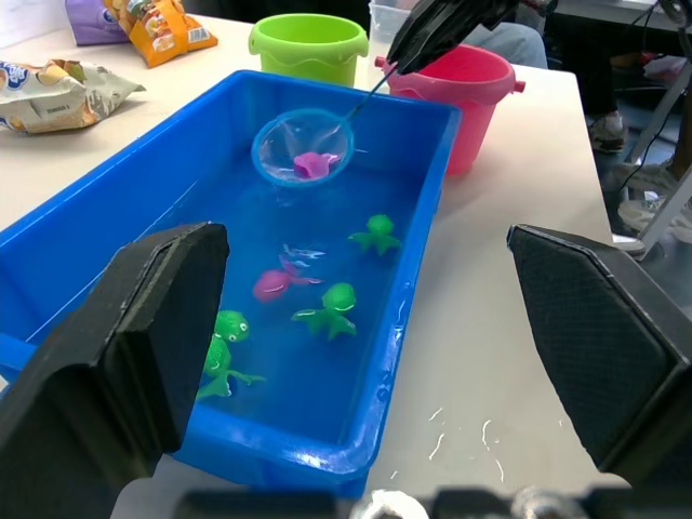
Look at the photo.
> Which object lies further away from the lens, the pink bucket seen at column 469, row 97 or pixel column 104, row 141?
pixel column 104, row 141
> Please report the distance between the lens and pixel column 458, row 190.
14.9 inches
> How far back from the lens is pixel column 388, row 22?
18.0 inches
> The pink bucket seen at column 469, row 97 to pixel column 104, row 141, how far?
13.6 inches
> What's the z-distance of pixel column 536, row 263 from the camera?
3.4 inches
